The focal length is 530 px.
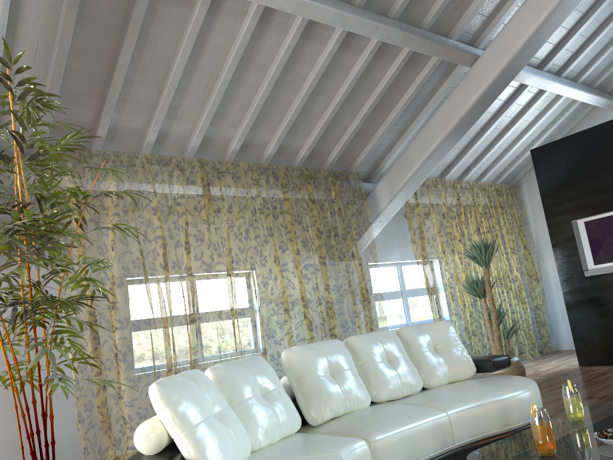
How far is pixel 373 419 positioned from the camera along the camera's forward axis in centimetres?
267

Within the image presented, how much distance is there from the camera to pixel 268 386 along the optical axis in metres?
2.66

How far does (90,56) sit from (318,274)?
21.7ft

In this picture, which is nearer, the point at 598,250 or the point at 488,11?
the point at 488,11

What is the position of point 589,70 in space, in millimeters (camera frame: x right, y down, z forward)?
(3550, -1995, 6663)

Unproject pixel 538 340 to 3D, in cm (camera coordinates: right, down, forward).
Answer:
(618, 294, 1415)

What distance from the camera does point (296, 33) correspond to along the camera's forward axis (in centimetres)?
438

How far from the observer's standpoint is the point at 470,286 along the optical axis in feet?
18.4

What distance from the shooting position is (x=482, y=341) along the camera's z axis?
41.5ft

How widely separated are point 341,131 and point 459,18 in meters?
1.59

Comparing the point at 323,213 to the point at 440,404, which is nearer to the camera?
the point at 440,404

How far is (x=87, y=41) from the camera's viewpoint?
12.4 ft

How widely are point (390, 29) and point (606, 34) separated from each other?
344 cm

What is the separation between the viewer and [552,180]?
6.28 metres

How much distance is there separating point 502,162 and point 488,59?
298cm

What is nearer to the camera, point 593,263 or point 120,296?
point 593,263

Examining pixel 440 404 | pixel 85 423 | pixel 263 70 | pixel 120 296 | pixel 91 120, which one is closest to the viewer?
pixel 440 404

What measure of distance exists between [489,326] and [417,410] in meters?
3.07

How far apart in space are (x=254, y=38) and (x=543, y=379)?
4425mm

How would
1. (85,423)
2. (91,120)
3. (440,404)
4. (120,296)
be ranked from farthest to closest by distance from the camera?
(120,296)
(85,423)
(91,120)
(440,404)

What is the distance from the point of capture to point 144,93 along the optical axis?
4320 millimetres

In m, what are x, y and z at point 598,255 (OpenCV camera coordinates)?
(3.21, 0.28, 5.83)

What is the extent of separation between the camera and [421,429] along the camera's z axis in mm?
2622
